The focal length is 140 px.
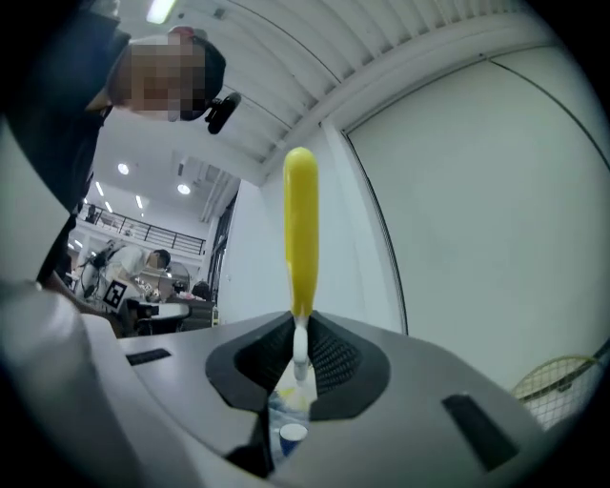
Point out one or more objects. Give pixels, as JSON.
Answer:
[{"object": "yellow handle", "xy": [300, 238]}]

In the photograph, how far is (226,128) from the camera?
1.272 metres

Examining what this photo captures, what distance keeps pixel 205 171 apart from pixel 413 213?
548.1cm

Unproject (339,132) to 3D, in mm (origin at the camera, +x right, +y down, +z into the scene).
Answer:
(289, -957, 1051)

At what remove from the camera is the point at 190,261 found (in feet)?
14.691

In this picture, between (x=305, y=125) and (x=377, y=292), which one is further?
(x=305, y=125)

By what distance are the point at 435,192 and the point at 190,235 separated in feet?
21.985

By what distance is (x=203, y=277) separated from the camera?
13.767 ft

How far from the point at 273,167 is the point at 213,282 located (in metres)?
3.591

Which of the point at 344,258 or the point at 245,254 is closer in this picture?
the point at 344,258

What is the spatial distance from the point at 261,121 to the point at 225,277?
215.4cm

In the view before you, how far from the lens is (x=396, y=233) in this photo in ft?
2.264

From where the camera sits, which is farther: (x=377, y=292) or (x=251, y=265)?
(x=251, y=265)

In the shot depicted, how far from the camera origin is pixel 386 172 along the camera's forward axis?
0.802 metres

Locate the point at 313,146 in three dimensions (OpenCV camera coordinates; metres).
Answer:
(0.064, -0.923, 1.216)

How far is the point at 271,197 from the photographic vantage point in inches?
60.01

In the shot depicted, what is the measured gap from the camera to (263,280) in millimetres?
1217

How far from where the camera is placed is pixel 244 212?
210.2 cm
